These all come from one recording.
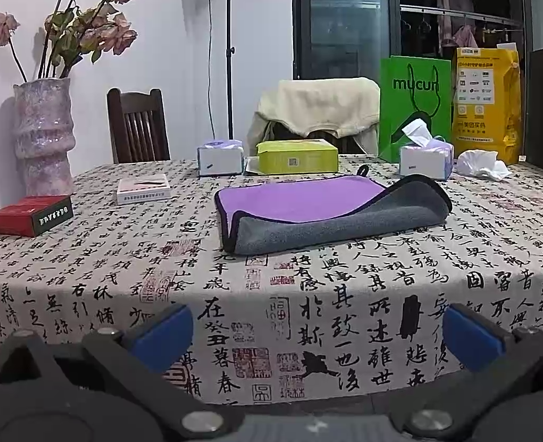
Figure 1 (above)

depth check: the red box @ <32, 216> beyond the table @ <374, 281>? yes
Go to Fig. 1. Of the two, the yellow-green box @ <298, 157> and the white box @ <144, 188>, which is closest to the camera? white box
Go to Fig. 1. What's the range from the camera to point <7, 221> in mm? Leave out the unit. 502
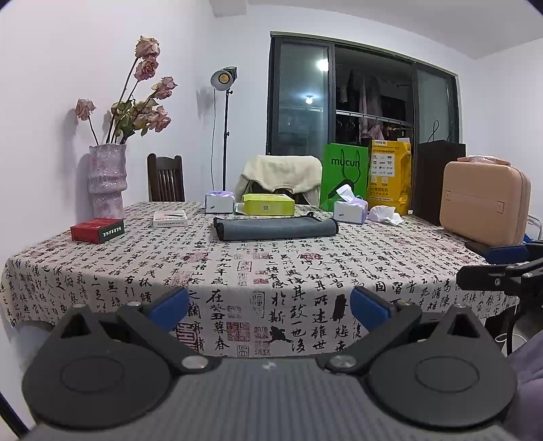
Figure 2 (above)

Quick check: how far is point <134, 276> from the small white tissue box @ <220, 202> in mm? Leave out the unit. 522
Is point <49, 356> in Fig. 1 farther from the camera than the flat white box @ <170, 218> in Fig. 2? no
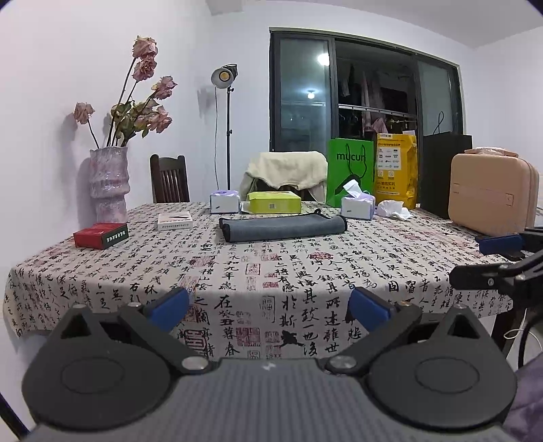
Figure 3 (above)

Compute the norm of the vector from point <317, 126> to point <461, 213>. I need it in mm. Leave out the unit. 2017
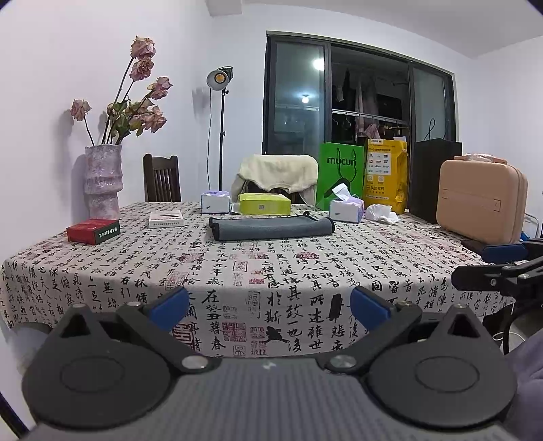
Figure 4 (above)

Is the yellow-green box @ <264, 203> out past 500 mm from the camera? yes
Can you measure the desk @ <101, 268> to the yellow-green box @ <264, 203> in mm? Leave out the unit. 572
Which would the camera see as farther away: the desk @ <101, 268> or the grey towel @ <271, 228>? grey towel
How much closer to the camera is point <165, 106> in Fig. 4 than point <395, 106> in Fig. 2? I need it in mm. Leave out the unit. 1846
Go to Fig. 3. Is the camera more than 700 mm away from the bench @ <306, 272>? no
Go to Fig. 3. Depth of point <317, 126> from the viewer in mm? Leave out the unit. 2399
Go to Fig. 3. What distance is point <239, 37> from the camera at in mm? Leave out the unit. 1983
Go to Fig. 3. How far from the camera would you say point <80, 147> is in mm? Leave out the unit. 585
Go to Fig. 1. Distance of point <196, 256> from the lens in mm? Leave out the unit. 423
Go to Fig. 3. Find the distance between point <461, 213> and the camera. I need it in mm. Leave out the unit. 631
